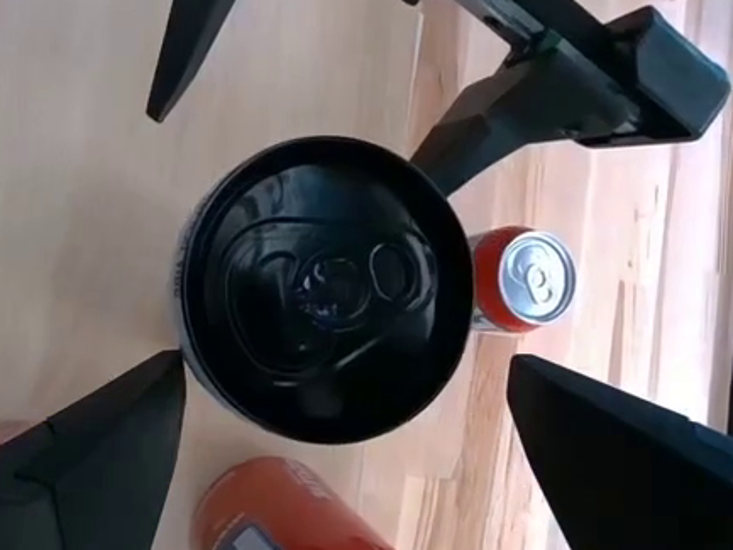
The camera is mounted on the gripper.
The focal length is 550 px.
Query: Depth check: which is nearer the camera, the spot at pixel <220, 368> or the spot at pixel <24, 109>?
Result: The spot at pixel <220, 368>.
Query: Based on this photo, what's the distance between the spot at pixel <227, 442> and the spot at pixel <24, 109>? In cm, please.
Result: 16.6 cm.
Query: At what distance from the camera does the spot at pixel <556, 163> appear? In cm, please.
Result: 49.6 cm.
